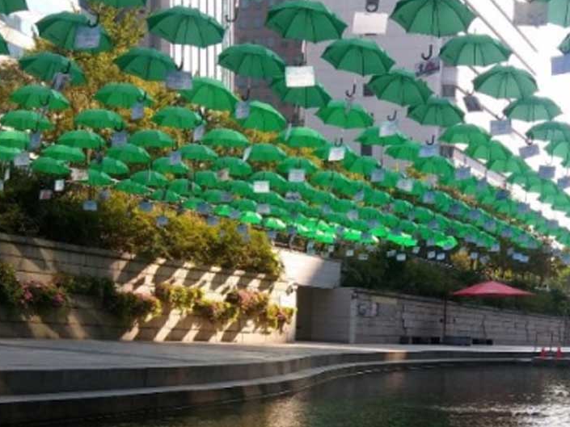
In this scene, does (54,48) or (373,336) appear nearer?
(54,48)

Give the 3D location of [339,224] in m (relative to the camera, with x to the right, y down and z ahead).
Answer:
(2.21, 0.46, 33.96)

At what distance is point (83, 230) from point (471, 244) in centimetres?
3477

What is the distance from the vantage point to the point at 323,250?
138 feet

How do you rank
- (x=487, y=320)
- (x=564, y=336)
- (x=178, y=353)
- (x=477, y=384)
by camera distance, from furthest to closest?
1. (x=564, y=336)
2. (x=487, y=320)
3. (x=477, y=384)
4. (x=178, y=353)

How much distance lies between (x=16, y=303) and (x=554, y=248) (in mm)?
56784

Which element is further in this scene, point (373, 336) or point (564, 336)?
point (564, 336)

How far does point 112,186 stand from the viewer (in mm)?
25432

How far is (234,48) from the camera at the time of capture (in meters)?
14.4

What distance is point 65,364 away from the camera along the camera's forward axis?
11997 millimetres

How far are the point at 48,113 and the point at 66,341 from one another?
372 inches

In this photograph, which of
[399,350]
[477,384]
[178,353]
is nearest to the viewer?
[178,353]

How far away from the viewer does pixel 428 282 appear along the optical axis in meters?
44.0

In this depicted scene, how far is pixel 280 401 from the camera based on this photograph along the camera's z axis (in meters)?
14.5

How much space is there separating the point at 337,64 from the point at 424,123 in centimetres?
348

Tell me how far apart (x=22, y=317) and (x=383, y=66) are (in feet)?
32.9

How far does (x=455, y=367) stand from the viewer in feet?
98.5

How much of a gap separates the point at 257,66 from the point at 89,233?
31.2 ft

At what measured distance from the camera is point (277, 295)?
101ft

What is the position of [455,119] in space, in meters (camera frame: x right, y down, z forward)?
(3.31, -1.83, 16.42)

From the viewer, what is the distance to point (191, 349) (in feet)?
65.6

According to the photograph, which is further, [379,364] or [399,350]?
[399,350]

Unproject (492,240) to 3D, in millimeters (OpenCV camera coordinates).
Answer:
(9864, 1301, 39944)
